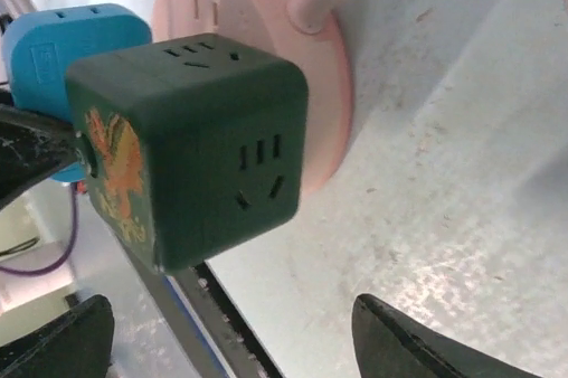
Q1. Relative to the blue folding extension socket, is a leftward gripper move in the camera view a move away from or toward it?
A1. toward

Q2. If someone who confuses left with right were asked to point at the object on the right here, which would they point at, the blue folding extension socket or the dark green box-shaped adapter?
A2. the blue folding extension socket

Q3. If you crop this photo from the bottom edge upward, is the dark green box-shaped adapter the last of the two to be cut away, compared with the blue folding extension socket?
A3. no

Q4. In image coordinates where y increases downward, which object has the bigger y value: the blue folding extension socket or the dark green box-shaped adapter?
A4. the dark green box-shaped adapter

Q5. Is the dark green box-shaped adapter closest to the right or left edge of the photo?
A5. left

